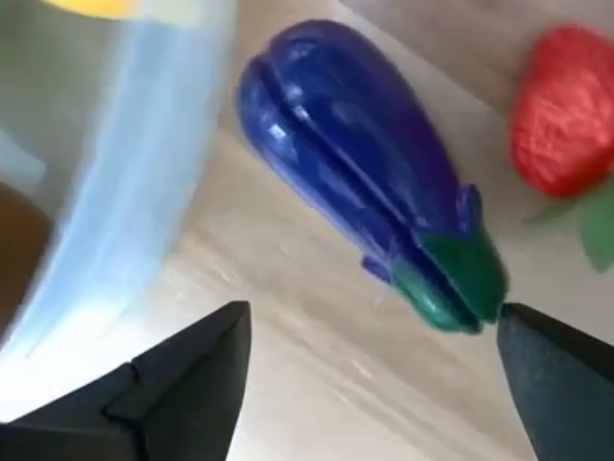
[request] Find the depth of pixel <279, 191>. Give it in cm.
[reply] 13.3
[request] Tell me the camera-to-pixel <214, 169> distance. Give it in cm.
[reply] 13.7
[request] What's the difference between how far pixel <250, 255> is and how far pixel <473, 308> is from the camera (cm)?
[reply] 4.1
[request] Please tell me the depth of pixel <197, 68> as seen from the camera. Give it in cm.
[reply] 13.1
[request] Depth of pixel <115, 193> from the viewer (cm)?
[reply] 14.4
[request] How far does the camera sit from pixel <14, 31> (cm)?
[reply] 14.5
